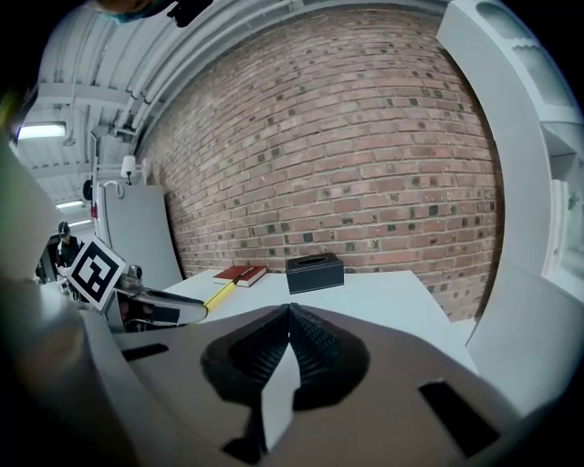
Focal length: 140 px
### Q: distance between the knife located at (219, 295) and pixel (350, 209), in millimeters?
507 mm

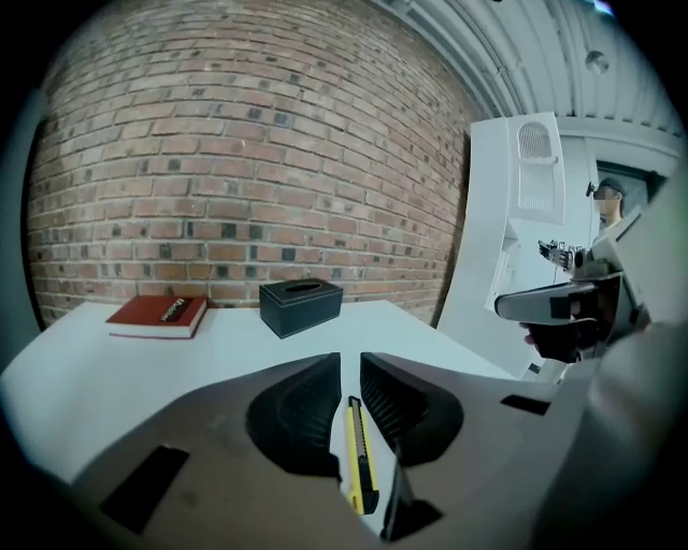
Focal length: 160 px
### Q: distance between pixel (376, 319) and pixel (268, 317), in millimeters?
324 mm

